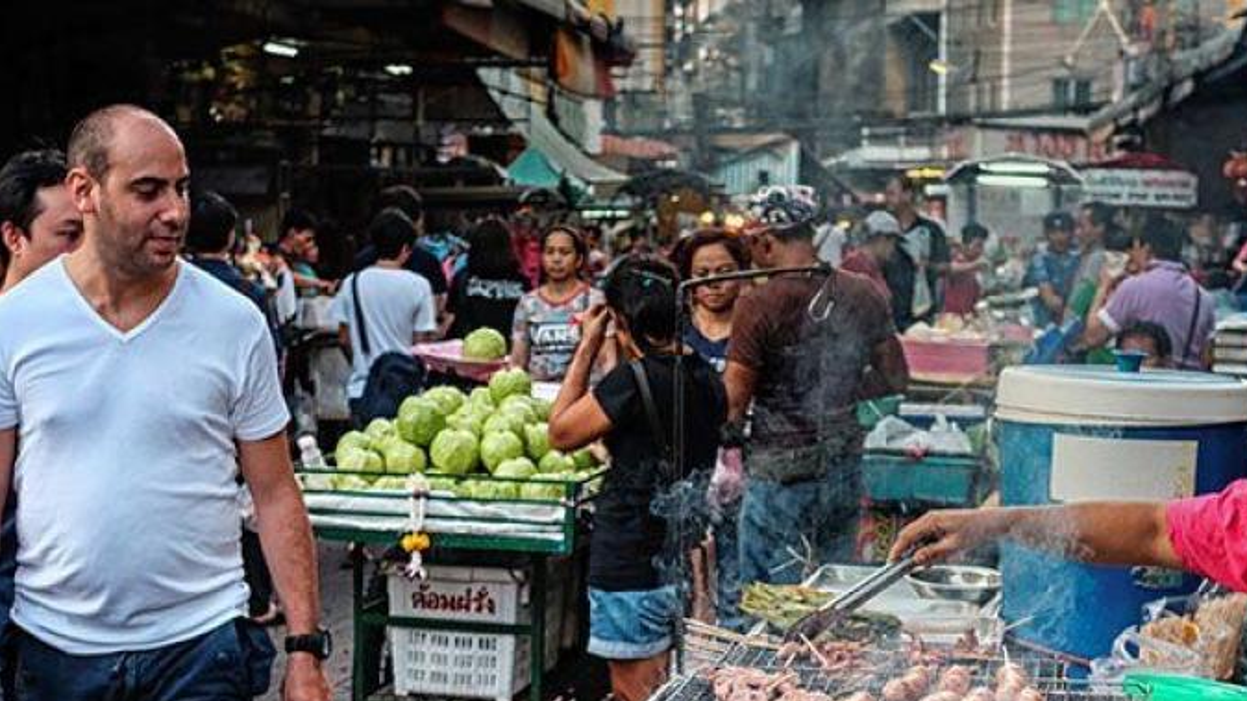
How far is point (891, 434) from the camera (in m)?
10.023
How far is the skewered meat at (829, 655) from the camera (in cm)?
420.3
